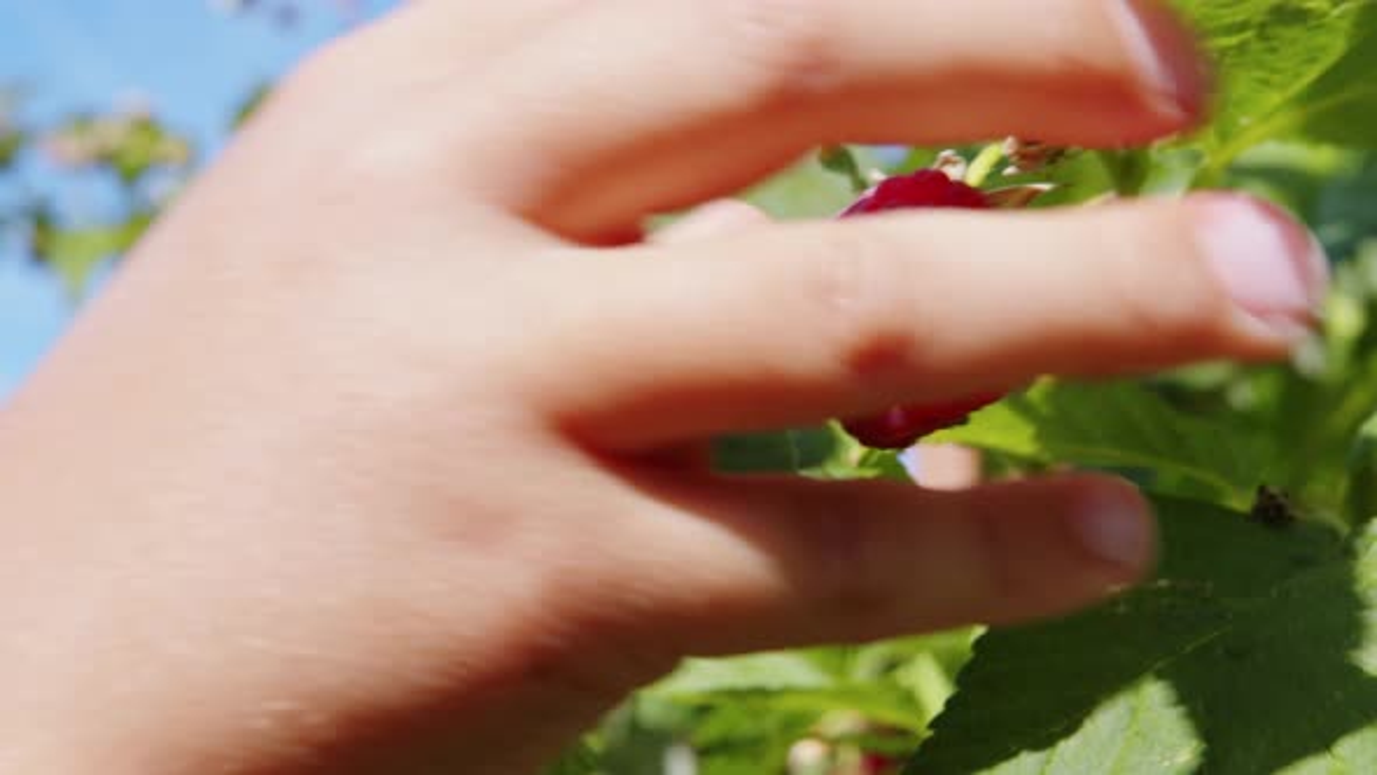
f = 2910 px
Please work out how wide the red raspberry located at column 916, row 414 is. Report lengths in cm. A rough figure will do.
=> 2
